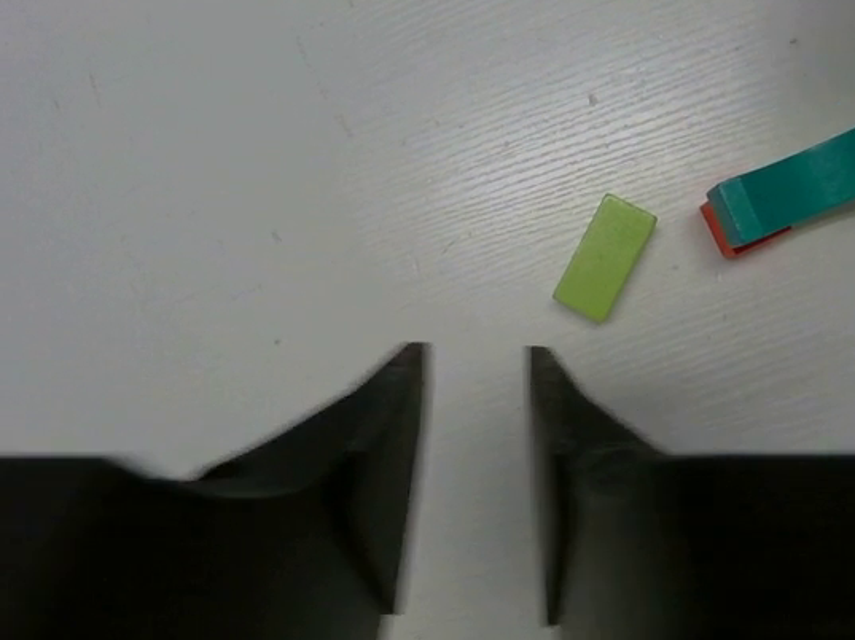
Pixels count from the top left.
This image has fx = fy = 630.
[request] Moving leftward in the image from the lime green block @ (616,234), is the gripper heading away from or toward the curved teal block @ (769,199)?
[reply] away from
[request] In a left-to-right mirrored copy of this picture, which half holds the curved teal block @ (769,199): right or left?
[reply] left
